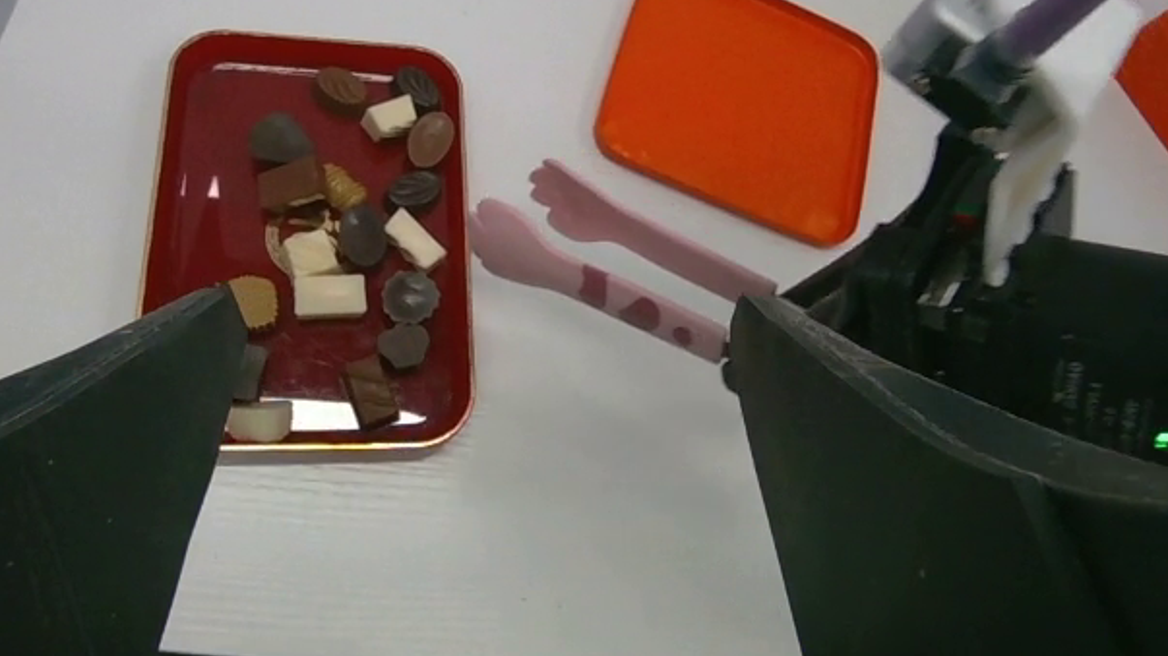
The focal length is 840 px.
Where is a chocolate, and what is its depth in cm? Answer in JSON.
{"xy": [295, 182], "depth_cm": 45.3}
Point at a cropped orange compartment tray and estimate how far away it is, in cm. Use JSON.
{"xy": [735, 117], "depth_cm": 57.1}
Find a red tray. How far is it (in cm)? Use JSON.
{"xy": [245, 76], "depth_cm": 49.5}
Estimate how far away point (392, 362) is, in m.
0.43
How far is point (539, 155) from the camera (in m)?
0.53
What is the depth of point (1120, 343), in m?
0.21
